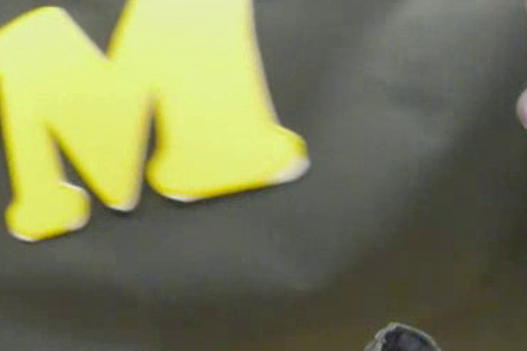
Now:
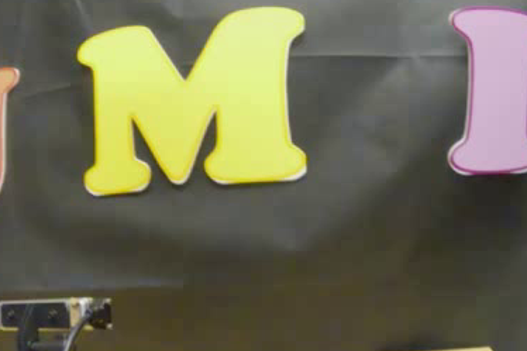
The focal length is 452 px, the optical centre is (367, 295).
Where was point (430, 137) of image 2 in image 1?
[490, 86]
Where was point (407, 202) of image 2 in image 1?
[470, 191]
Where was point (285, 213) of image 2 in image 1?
[284, 233]
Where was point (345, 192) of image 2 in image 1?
[371, 186]
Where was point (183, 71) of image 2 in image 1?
[104, 47]
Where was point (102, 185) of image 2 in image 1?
[30, 225]
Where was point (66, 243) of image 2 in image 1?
[13, 305]
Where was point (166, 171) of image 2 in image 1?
[104, 193]
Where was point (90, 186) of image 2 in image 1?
[17, 229]
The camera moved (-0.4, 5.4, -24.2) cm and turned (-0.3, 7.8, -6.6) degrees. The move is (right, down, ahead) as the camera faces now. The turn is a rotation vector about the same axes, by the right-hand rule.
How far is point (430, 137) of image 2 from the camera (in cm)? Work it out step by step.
Match in image 1: (490, 86)
Lens distortion: too large to triangulate
Estimated depth: about 63.1 cm
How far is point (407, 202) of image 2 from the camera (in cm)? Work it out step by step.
Match in image 1: (470, 191)
Lens distortion: too large to triangulate
Estimated depth: about 67.2 cm
